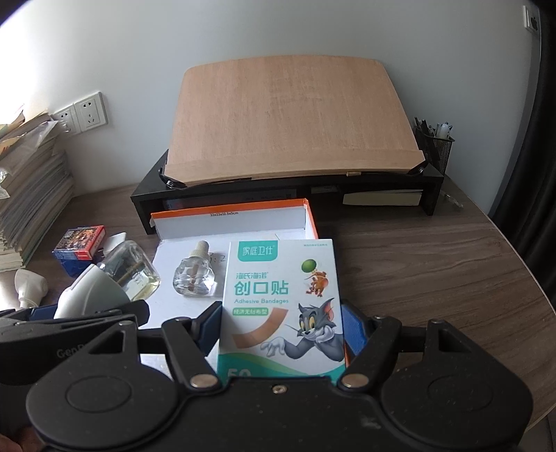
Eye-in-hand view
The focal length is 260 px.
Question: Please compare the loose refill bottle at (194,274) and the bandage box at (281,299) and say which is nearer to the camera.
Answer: bandage box

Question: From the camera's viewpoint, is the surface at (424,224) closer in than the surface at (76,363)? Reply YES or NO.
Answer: NO.

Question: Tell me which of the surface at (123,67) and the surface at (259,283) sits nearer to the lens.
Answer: surface at (259,283)

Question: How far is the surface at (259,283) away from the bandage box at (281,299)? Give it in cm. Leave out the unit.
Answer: 1.5

